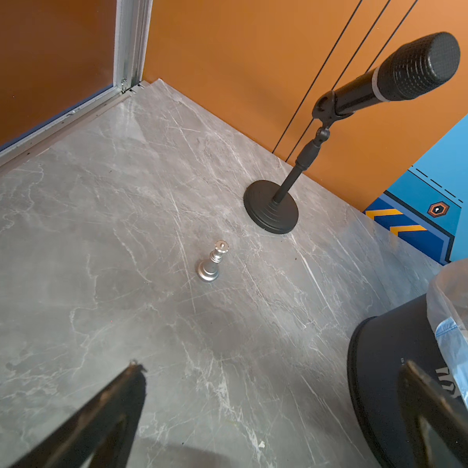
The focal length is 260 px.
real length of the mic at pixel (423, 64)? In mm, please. 151 mm.
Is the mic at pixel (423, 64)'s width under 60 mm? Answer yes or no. Yes.
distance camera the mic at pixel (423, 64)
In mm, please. 215 mm.
